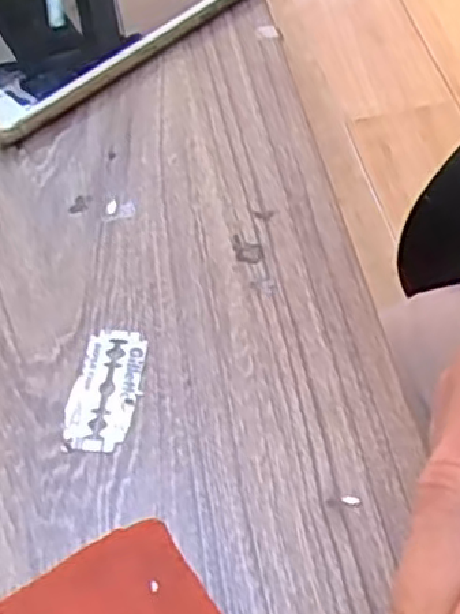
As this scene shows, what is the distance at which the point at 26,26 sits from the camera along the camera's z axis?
41.4 centimetres

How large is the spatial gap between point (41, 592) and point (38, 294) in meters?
0.126

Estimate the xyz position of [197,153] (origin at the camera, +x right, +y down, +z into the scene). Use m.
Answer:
(-0.012, -0.056, 0.322)

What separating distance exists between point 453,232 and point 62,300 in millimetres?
262

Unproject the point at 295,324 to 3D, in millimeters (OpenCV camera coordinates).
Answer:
(21, 6, 274)

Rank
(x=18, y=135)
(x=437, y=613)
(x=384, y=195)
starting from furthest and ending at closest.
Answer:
(x=384, y=195) → (x=18, y=135) → (x=437, y=613)

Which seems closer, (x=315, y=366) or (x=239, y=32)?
(x=315, y=366)

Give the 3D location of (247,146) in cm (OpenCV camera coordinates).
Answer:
(0.7, -5.8, 32.3)

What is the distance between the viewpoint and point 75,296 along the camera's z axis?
11.31 inches

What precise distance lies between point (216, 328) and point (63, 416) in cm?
5.5

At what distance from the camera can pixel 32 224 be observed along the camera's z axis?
308 millimetres

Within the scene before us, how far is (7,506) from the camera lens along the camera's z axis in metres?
0.244

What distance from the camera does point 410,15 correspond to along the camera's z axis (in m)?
1.541

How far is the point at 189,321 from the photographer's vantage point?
0.277 m

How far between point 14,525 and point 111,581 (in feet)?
0.216

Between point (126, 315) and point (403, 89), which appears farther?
point (403, 89)

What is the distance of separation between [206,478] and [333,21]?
145.2 cm

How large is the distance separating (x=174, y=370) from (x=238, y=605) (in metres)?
0.077

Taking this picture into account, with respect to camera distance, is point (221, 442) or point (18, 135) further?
point (18, 135)

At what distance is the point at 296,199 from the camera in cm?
30.5

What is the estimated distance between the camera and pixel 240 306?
279 millimetres

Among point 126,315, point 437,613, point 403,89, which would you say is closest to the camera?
point 437,613

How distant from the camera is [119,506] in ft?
0.791
